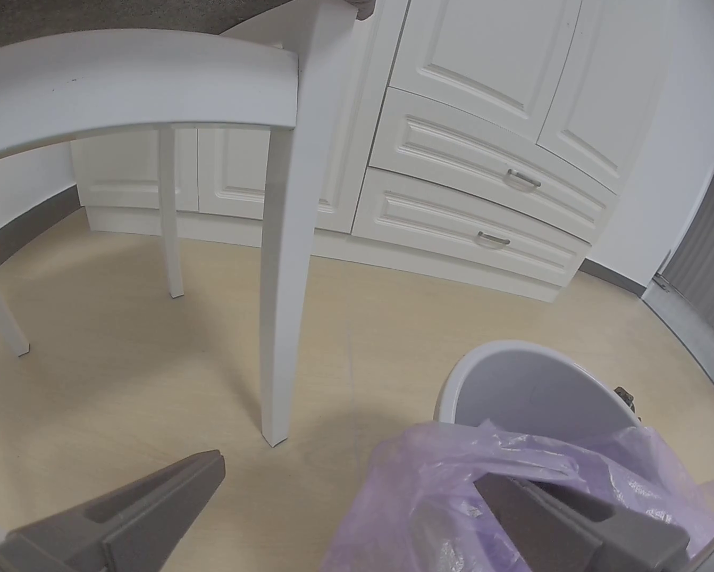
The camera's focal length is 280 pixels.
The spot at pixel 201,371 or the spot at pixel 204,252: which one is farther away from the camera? The spot at pixel 204,252 is the farther one.
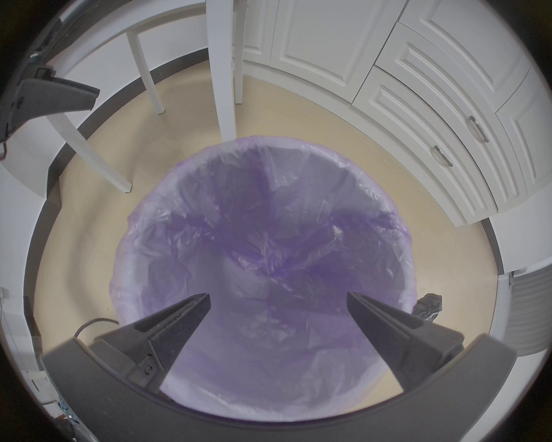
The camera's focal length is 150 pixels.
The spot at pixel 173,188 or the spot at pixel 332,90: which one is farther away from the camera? The spot at pixel 332,90 is the farther one.
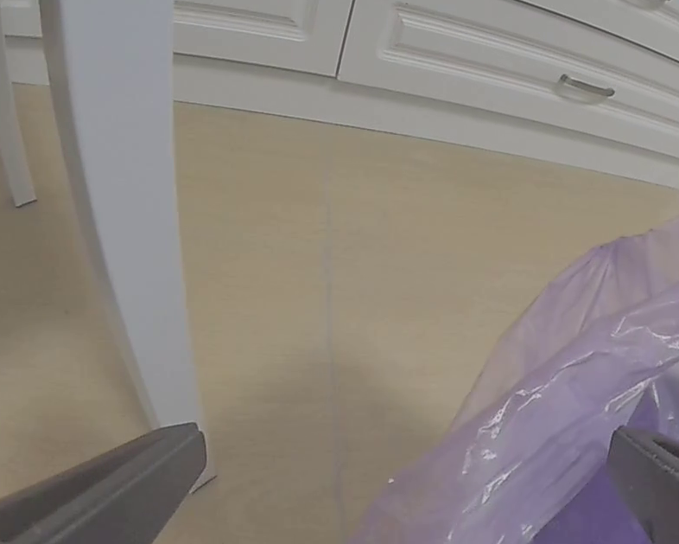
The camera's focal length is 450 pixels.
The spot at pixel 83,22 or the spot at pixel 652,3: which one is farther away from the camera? The spot at pixel 652,3 is the farther one.
